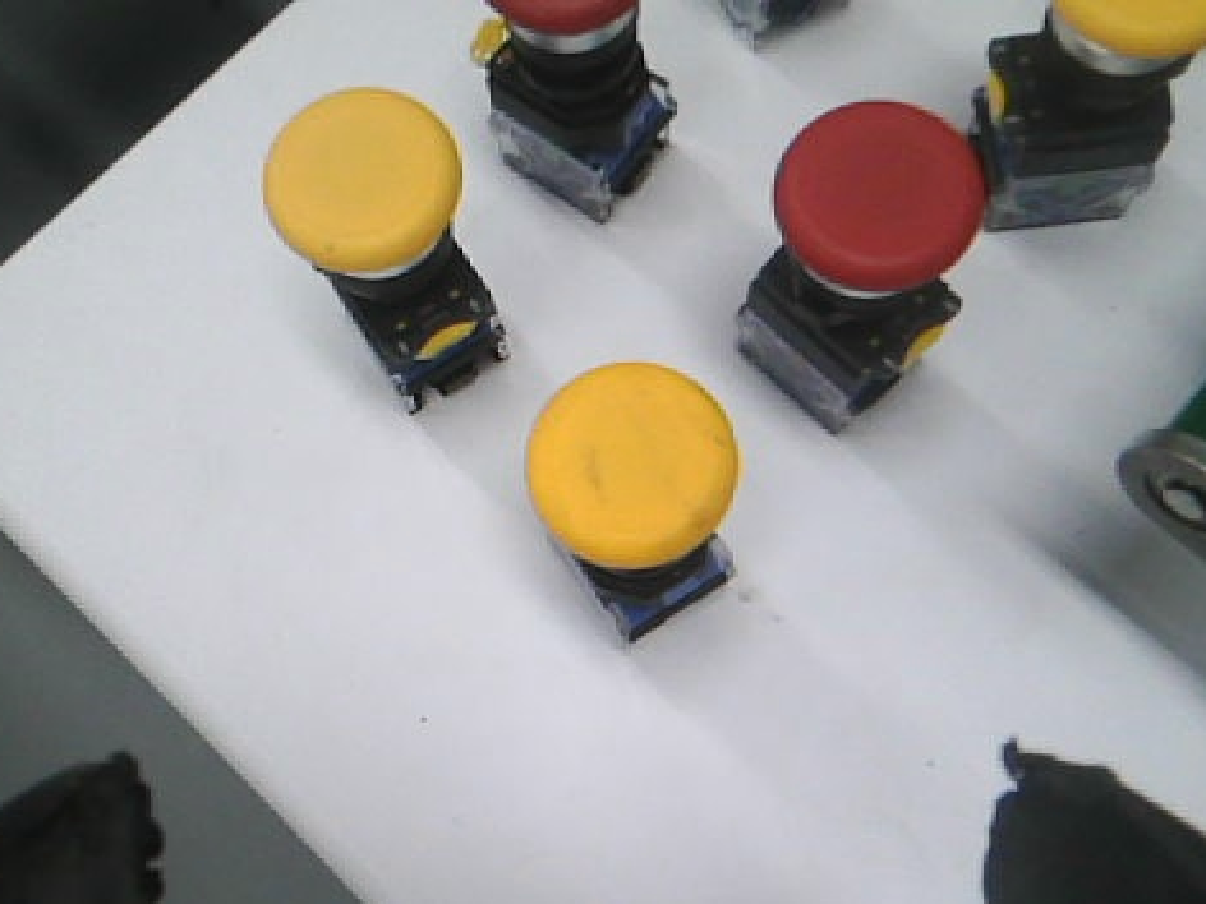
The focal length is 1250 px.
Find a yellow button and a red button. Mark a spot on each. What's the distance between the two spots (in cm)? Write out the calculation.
Yellow button: pixel (634, 453), depth ≈ 22.0 cm
Red button: pixel (877, 185), depth ≈ 22.9 cm
Gap across the image ≈ 6.7 cm
Depth gap = 22.9 − 22.0 = 0.9 cm
Distance = √(gap across the image² + depth gap²) = √(6.7² + 0.9²) = 6.8 cm
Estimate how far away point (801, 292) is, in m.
0.253
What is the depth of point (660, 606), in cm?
26.7
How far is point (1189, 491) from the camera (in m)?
0.225
